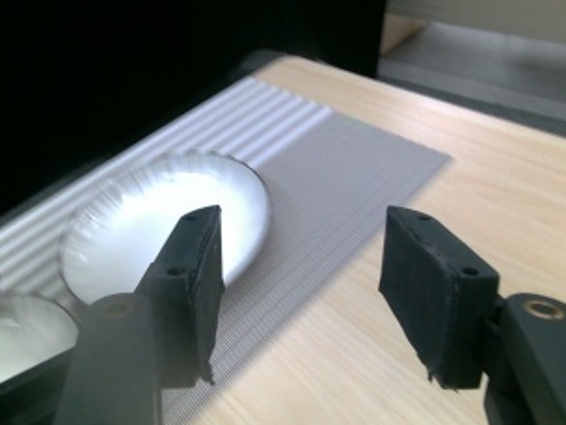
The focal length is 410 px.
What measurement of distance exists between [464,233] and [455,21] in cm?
142.0

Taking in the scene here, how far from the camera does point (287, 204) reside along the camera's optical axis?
380 millimetres

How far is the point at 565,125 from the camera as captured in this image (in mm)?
1386

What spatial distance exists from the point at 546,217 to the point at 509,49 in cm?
177.2

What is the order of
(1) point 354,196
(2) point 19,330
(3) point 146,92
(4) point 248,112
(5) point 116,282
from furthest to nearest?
(3) point 146,92 → (4) point 248,112 → (1) point 354,196 → (5) point 116,282 → (2) point 19,330

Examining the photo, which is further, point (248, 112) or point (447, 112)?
point (248, 112)

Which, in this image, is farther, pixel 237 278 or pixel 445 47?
pixel 445 47

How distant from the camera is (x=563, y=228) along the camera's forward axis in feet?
1.052

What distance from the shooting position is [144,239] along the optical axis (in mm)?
373

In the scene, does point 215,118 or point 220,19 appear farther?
point 220,19

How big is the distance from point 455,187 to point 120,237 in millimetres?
313

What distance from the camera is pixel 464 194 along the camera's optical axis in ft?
1.177

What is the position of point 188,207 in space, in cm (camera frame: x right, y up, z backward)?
(-9.4, 0.5, -39.8)

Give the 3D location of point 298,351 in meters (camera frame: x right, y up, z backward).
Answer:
(0.011, -0.096, -0.280)

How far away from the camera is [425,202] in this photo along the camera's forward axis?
36.0 cm

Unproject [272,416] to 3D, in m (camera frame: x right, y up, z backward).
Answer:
(-0.007, -0.128, -0.253)

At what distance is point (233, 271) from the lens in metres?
0.321

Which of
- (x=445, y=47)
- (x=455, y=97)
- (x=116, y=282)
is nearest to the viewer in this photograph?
(x=116, y=282)

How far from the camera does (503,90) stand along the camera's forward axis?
1.571m

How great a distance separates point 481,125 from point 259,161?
0.231m

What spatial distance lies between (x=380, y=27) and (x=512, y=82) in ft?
2.161

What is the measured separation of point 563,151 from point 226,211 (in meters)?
0.316

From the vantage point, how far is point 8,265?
0.376 meters
